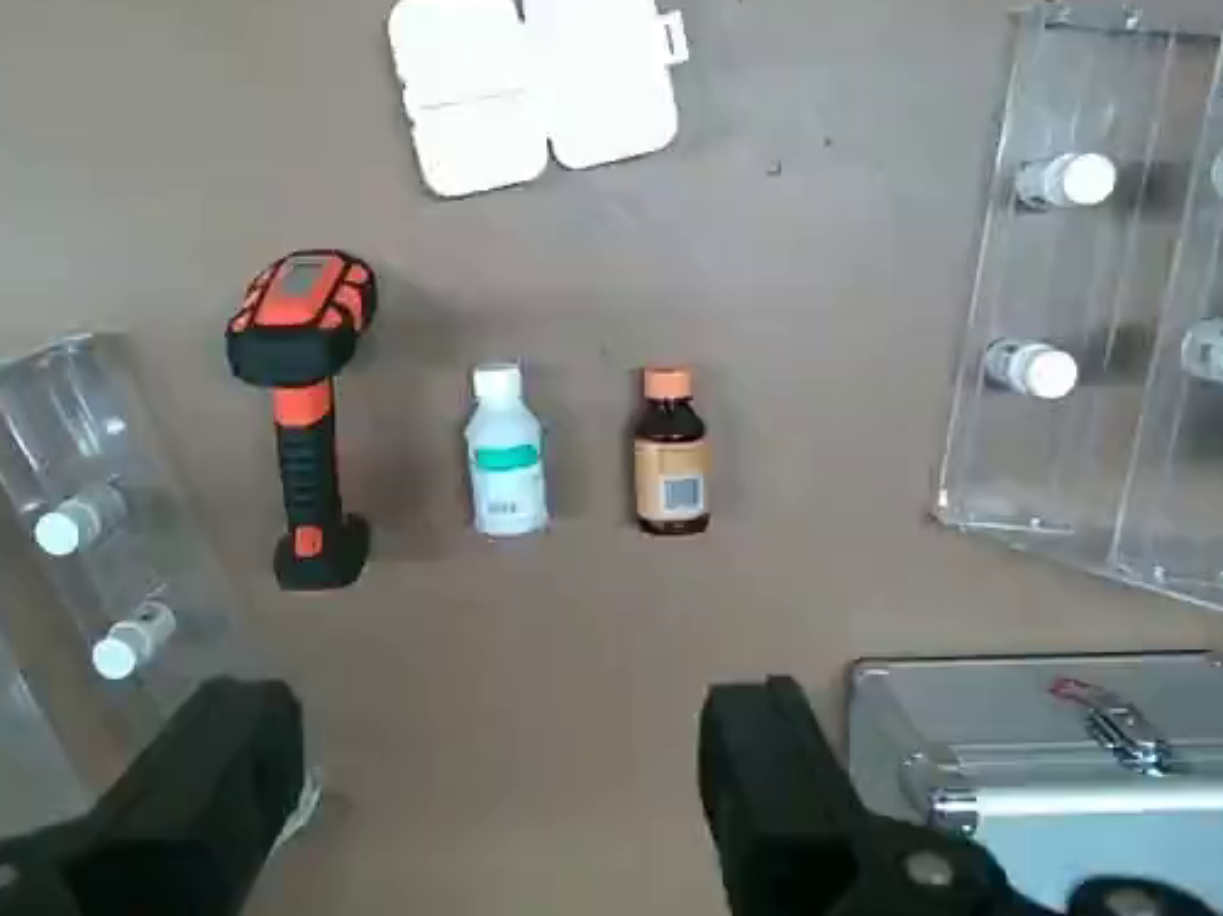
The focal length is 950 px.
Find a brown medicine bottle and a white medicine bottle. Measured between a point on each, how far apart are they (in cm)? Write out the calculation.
Brown medicine bottle: pixel (670, 453), depth ≈ 56.0 cm
White medicine bottle: pixel (501, 453), depth ≈ 55.9 cm
Offset across the image ≈ 9.9 cm
Depth offset = 56.0 - 55.9 = 0.1 cm
Distance = √(offset across the image² + depth offset²) = √(9.9² + 0.1²) = 9.9 cm
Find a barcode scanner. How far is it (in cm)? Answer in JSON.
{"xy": [306, 409], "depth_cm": 51.8}
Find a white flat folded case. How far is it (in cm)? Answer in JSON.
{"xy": [530, 67], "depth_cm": 54.1}
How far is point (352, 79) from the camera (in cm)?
56.0
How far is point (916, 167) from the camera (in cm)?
56.2
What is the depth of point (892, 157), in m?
0.561
